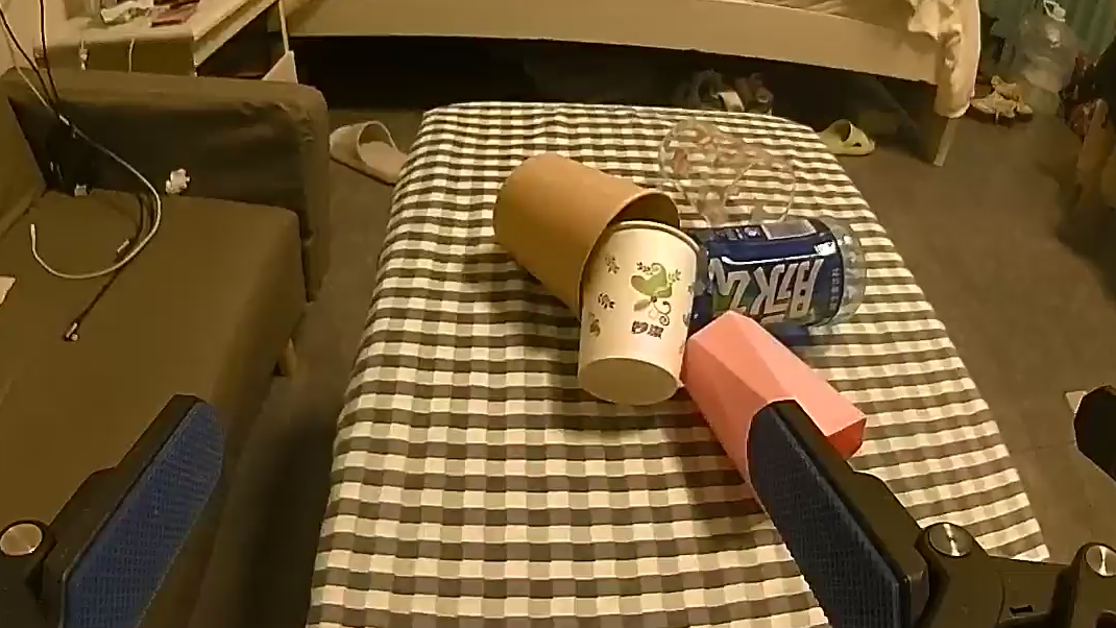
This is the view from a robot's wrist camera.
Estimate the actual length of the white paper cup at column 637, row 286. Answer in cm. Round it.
10 centimetres.
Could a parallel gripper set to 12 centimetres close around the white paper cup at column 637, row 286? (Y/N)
Y.
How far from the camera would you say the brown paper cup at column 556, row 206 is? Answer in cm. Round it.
36 centimetres.
